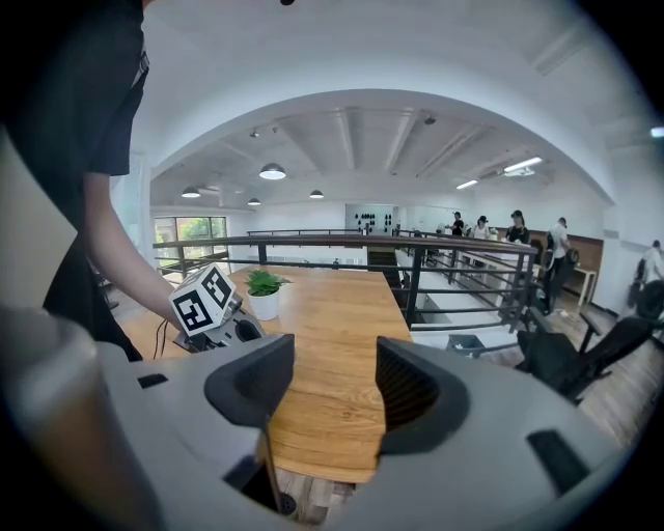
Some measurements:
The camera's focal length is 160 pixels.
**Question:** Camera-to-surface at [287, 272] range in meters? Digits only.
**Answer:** 1.02

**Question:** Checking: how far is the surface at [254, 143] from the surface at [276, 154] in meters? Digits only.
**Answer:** 0.90

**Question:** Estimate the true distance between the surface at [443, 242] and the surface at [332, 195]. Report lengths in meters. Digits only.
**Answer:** 6.18

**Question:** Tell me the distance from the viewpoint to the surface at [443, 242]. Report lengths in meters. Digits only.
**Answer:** 1.02

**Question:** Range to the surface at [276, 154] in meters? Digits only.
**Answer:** 4.34

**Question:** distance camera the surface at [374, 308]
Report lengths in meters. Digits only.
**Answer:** 0.58

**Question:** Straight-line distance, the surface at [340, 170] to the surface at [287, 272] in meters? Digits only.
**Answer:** 6.54

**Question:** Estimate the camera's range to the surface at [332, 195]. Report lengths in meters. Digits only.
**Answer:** 6.49

